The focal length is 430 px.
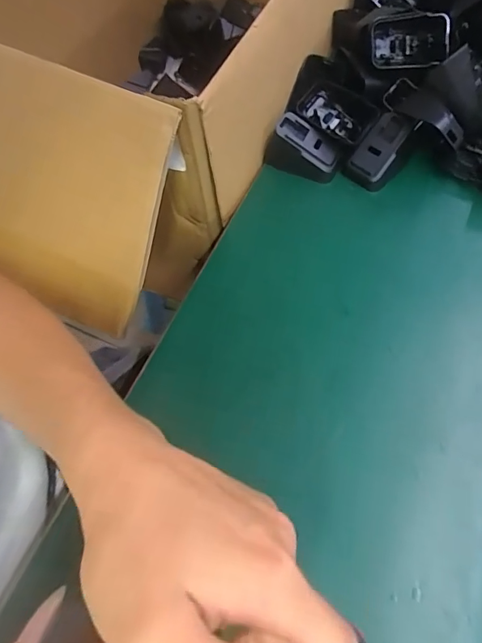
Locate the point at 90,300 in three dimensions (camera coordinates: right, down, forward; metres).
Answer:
(-0.108, -0.023, 0.335)

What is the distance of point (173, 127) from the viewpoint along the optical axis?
0.862 ft

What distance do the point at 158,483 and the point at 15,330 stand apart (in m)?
0.148

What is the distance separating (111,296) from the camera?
1.069 feet

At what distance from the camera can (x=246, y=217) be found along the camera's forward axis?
387mm

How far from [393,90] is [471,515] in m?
0.335

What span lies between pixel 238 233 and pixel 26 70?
20.0 centimetres

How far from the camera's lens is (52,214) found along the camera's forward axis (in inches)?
13.30

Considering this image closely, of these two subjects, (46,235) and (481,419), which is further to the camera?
(46,235)

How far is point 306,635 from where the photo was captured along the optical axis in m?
0.193

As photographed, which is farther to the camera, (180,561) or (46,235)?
(46,235)

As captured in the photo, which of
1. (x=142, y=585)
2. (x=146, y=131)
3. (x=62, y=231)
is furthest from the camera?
(x=62, y=231)

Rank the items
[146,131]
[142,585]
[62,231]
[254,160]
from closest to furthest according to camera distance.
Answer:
[142,585], [146,131], [62,231], [254,160]

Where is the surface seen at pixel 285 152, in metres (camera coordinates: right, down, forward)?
(0.040, -0.156, 0.364)

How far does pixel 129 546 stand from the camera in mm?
188

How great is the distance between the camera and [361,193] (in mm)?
362

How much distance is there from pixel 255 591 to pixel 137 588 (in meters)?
0.043

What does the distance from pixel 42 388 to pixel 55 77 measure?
0.670 feet

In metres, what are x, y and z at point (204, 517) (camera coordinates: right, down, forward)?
(-0.013, 0.074, 0.199)

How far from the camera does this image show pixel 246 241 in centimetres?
38.3

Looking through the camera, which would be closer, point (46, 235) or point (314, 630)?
point (314, 630)

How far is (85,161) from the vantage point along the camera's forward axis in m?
0.308

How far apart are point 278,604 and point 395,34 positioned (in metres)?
0.437
